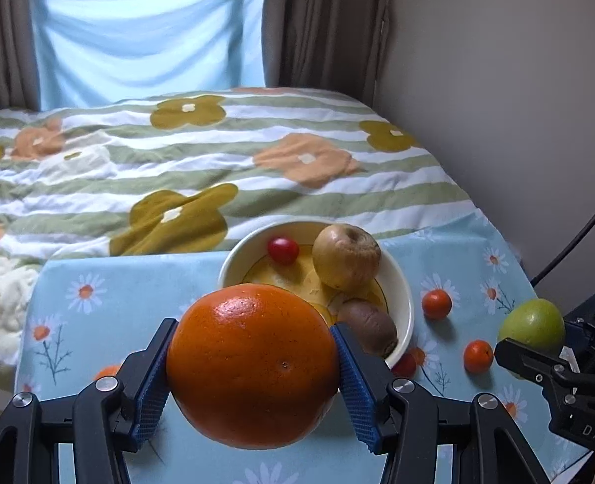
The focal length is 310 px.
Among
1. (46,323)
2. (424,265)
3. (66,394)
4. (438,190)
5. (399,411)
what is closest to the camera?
(399,411)

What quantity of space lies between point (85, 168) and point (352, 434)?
878mm

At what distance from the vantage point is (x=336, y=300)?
1.055 feet

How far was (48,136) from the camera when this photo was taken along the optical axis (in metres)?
0.763

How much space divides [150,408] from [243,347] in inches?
1.30

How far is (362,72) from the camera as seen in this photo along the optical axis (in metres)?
1.318

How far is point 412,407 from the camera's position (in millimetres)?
68

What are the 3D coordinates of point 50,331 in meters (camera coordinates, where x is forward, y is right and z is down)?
(0.236, -0.261, 0.097)

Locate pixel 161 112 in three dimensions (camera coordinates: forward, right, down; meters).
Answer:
(0.903, -0.450, -0.449)

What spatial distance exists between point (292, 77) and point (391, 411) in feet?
4.953

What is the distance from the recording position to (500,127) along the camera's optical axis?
0.780m

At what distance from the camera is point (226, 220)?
2.023 ft

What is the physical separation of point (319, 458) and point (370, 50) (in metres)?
1.526

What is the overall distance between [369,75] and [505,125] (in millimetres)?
761

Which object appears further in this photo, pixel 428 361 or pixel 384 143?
pixel 384 143

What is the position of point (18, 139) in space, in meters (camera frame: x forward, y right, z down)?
(0.725, -1.014, -0.398)

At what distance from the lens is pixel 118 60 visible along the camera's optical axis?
1.039 meters

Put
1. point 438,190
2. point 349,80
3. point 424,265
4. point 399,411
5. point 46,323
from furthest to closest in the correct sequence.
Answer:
point 349,80
point 438,190
point 424,265
point 46,323
point 399,411

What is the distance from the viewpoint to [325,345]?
0.306 ft

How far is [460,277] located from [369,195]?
1.376 feet

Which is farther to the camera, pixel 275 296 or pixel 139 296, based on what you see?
pixel 139 296

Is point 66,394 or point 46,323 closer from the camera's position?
point 66,394

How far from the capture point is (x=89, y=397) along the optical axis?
5.8cm
